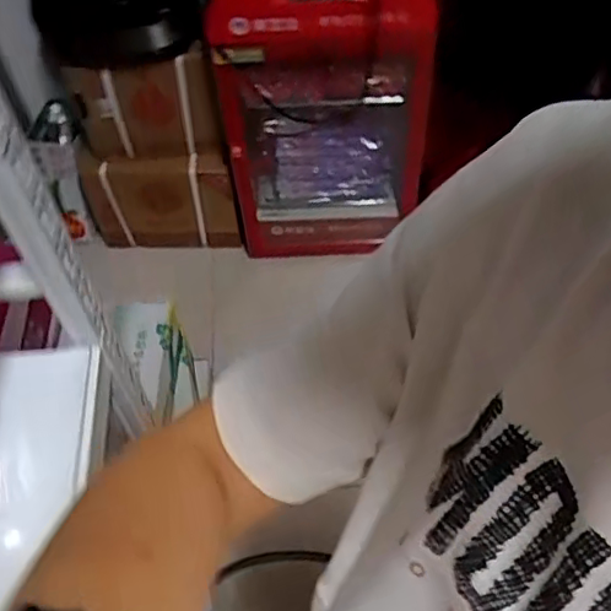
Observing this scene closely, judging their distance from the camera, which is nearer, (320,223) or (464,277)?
(464,277)

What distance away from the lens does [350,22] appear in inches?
57.22

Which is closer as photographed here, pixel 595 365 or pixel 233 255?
pixel 595 365

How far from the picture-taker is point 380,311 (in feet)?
1.054

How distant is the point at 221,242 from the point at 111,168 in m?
0.414

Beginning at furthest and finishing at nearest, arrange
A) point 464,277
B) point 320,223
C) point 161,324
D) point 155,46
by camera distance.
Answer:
point 320,223 > point 155,46 > point 161,324 > point 464,277

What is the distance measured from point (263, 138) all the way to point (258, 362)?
1.521 m

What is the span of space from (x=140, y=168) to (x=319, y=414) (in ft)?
5.133

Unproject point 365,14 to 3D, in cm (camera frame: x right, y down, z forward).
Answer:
(12.3, -60.4, 145.1)

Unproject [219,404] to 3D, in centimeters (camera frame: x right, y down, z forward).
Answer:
(-4.3, 4.9, 34.1)

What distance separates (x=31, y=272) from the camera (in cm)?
63.2

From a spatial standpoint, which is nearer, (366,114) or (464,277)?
(464,277)

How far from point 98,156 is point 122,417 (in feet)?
3.743

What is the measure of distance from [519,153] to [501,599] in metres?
0.186

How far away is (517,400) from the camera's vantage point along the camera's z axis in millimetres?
264

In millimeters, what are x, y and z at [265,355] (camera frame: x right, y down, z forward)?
(-22, 27, 371)

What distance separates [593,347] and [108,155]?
175.5 cm

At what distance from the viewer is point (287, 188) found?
1925mm

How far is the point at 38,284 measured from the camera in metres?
0.647

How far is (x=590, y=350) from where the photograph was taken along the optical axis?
0.241 metres

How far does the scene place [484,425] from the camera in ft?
0.889

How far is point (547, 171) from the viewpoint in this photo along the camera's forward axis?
28.8 cm

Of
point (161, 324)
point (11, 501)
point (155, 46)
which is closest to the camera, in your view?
point (11, 501)
